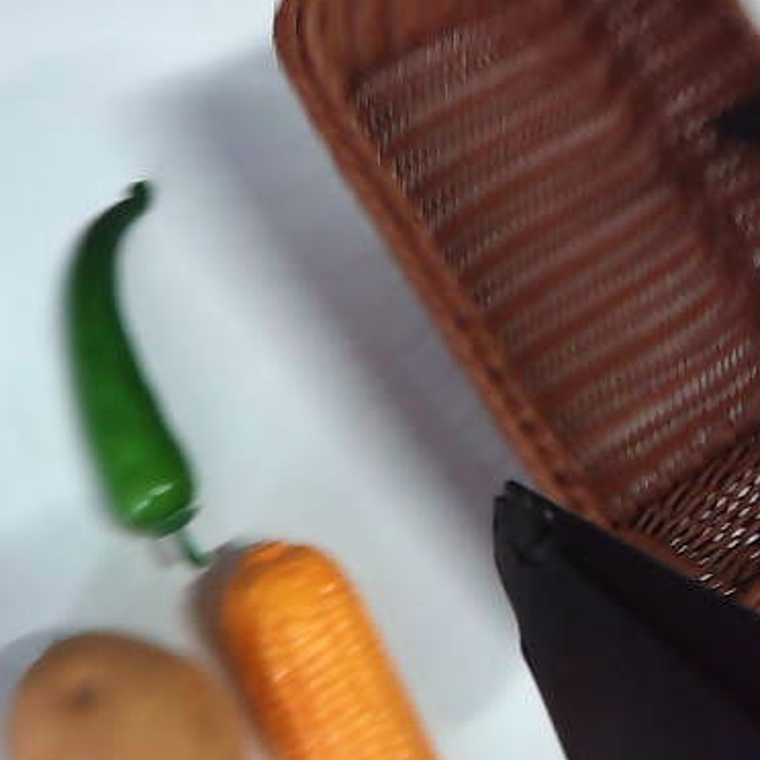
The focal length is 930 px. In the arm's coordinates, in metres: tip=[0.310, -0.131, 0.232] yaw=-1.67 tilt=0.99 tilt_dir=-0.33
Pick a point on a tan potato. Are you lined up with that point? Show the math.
Tan potato: pixel (121, 732)
Going straight down, the gripper lands at: (61, 723)
Error right in the picture ≈ 0.015 m
Error up in the picture ≈ -0.001 m
Picture right, in the arm's axes = (cos(yaw), sin(yaw)) = (cos(-1.67), sin(-1.67)) = (-0.099, -0.995)
Picture up, in the arm's axes = (-sin(yaw), cos(yaw)) = (0.995, -0.099)
Move = error right · picture right + error up · picture up = 0.015 · (-0.099, -0.995) + (-0.001) · (0.995, -0.099) = (-0.002, -0.015) m
Goal = tip + move = (0.310, -0.131) + (-0.002, -0.015) = (0.308, -0.146) m
Distance to move = √((-0.002)² + (-0.015)²) = 0.015 m
Lined up (within 0.02 m)? 0.015 < 0.02, so yes
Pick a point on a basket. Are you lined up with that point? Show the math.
Basket: pixel (652, 289)
Going straight down, the gripper lands at: (61, 723)
Error right in the picture ≈ 0.233 m
Error up in the picture ≈ 0.187 m
Picture right, in the arm's axes = (cos(yaw), sin(yaw)) = (cos(-1.67), sin(-1.67)) = (-0.099, -0.995)
Picture up, in the arm's axes = (-sin(yaw), cos(yaw)) = (0.995, -0.099)
Move = error right · picture right + error up · picture up = 0.233 · (-0.099, -0.995) + 0.187 · (0.995, -0.099) = (0.163, -0.250) m
Goal = tip + move = (0.310, -0.131) + (0.163, -0.250) = (0.473, -0.381) m
Distance to move = √(0.163² + (-0.250)²) = 0.298 m
Lined up (within 0.02 m)? 0.298 ≥ 0.02, so no
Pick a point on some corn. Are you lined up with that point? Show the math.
Corn: pixel (295, 630)
Going straight down, the gripper lands at: (61, 723)
Error right in the picture ≈ 0.071 m
Error up in the picture ≈ 0.033 m
Picture right, in the arm's axes = (cos(yaw), sin(yaw)) = (cos(-1.67), sin(-1.67)) = (-0.099, -0.995)
Picture up, in the arm's axes = (-sin(yaw), cos(yaw)) = (0.995, -0.099)
Move = error right · picture right + error up · picture up = 0.071 · (-0.099, -0.995) + 0.033 · (0.995, -0.099) = (0.026, -0.074) m
Goal = tip + move = (0.310, -0.131) + (0.026, -0.074) = (0.336, -0.205) m
Distance to move = √(0.026² + (-0.074)²) = 0.078 m
Lined up (within 0.02 m)? 0.078 ≥ 0.02, so no
